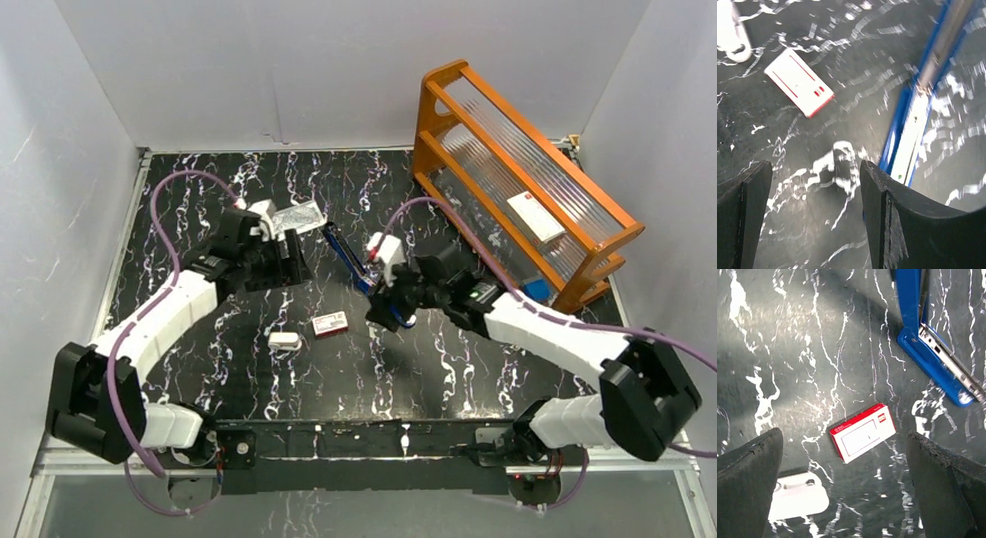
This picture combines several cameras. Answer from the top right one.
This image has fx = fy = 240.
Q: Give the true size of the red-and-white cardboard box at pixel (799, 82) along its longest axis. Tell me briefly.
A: 7.3 cm end to end.
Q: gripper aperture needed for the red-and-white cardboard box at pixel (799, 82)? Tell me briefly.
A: 3.8 cm
